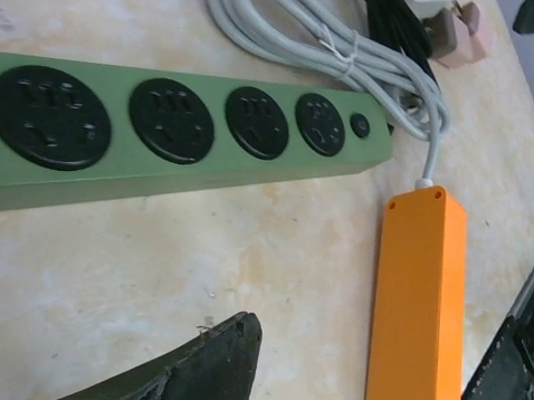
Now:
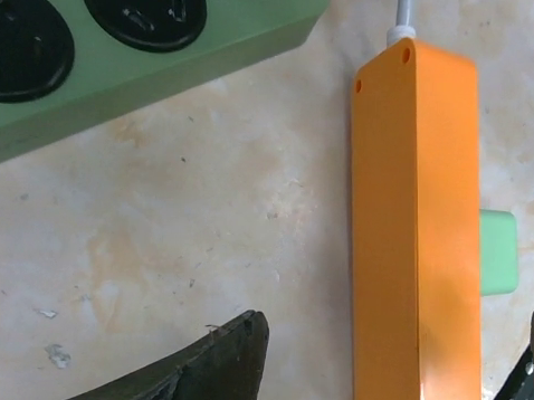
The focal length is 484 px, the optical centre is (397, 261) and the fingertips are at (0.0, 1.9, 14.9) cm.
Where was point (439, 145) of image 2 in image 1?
[451, 247]
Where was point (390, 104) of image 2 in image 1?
[421, 219]
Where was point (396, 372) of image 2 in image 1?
[414, 381]
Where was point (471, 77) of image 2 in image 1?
[466, 216]
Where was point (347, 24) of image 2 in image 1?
[380, 170]
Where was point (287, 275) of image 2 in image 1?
[338, 311]
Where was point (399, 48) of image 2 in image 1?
[432, 190]
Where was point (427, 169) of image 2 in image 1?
[446, 258]
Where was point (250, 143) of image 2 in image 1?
[328, 221]
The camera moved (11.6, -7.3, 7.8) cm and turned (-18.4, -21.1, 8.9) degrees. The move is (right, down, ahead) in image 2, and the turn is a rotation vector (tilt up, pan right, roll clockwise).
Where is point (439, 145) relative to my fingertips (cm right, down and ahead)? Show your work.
Same point in image 1: (451, 247)
Lens distortion: small
With the camera's turn undone = (451, 247) rotated by (18.4, 21.1, -8.9) degrees = (644, 45)
Shift in x = 644 - 439 = 205 px
Pixels from centre = 644 - 397 = 247 px
Depth = (focal length × move right - pixels from centre × move ahead) / shift = (484 × 11.6 - 247 × 7.8) / 205 = (5614.4 - 1926.6) / 205 = 3687.8 / 205 = 18.0 cm
Right of the camera = (x - centre x) × depth / focal length = (439 - 397) × 18.0 / 484 = 1.6 cm
Down from the camera = (y - centre y) × depth / focal length = (145 - 261) × 18.0 / 484 = -4.3 cm
From the fingertips = (right, down, depth) - fingertips = (1.6, -4.3, 18.0) - (0.0, 1.9, 14.9) = (1.6, -6.2, 3.1) cm
Between the fingers? no
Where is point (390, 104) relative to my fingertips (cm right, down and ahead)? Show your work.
Same point in image 1: (421, 219)
Lens distortion: small
With the camera's turn undone = (421, 219) rotated by (18.4, 21.1, -8.9) degrees = (602, 18)
Shift in x = 602 - 390 = 212 px
Pixels from centre = 602 - 397 = 205 px
Depth = (focal length × move right - pixels from centre × move ahead) / shift = (484 × 11.6 - 205 × 7.8) / 212 = (5614.4 - 1599) / 212 = 4015.4 / 212 = 18.9 cm
Right of the camera = (x - centre x) × depth / focal length = (390 - 397) × 18.9 / 484 = -0.3 cm
Down from the camera = (y - centre y) × depth / focal length = (104 - 261) × 18.9 / 484 = -6.1 cm
From the fingertips = (right, down, depth) - fingertips = (-0.3, -6.1, 18.9) - (0.0, 1.9, 14.9) = (-0.3, -8.0, 4.0) cm
Between the fingers? no
